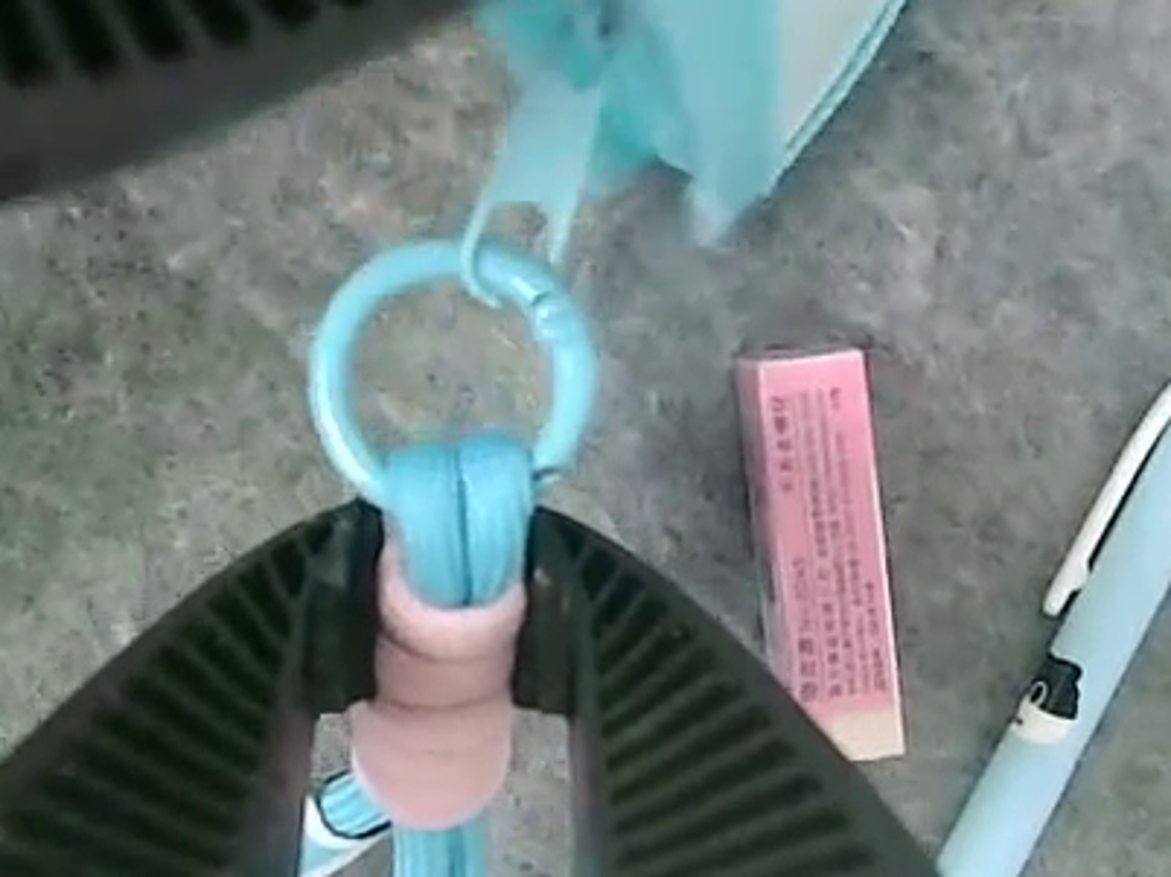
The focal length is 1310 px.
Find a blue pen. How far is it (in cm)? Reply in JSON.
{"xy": [1122, 604], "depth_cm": 20.0}
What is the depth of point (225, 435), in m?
0.196
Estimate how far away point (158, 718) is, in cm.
9.8
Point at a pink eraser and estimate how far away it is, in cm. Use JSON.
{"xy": [819, 546], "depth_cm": 18.6}
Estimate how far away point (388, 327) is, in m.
0.196
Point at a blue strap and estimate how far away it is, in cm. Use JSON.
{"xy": [447, 502], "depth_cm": 12.5}
